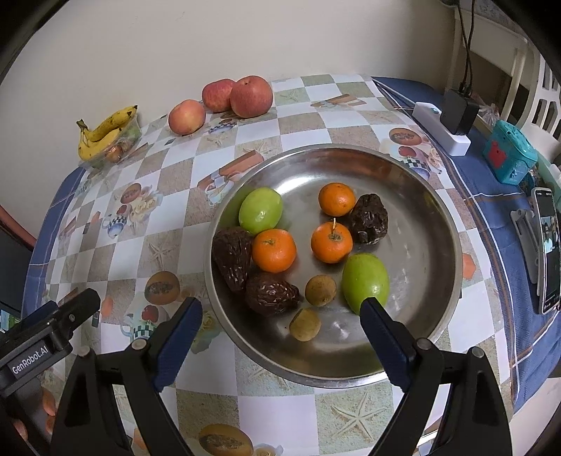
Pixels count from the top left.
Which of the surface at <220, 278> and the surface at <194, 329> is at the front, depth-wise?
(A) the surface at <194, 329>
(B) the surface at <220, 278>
A
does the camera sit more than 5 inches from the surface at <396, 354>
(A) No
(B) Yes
A
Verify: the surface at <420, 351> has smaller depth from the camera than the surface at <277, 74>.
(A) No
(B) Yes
B
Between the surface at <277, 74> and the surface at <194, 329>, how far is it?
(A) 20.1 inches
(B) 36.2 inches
A
